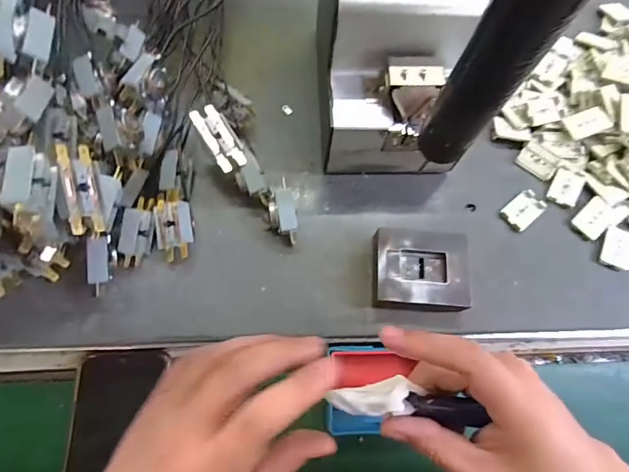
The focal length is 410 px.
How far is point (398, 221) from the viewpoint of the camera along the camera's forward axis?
1.297ft

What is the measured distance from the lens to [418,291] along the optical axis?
13.52 inches

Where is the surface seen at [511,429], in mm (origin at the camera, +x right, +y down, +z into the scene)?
(97, 95, 200)

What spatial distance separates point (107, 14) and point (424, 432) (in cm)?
38.8

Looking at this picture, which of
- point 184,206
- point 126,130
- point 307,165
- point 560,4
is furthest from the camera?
point 307,165

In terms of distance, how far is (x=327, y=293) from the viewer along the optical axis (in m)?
0.37

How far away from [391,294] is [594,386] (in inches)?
9.06

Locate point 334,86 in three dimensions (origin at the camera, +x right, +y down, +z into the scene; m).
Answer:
(0.017, -0.124, 0.339)

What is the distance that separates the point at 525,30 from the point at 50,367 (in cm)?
42.1

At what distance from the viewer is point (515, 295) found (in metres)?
0.38

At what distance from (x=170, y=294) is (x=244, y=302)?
0.210 ft

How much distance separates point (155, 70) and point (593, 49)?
0.45 metres

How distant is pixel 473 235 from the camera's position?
1.284 ft

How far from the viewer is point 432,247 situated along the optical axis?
359 millimetres

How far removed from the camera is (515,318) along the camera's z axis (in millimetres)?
366

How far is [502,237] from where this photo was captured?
39.0 cm

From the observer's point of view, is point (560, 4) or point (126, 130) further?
point (126, 130)

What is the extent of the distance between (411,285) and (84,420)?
29.3cm

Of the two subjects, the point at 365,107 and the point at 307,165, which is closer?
the point at 365,107

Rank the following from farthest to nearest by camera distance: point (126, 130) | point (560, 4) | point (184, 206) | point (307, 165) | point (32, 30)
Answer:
point (307, 165) → point (184, 206) → point (126, 130) → point (32, 30) → point (560, 4)

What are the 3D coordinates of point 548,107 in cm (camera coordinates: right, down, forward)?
(23.8, -13.1, 41.6)

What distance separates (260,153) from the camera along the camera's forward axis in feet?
1.32

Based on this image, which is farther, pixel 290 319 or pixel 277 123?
pixel 277 123
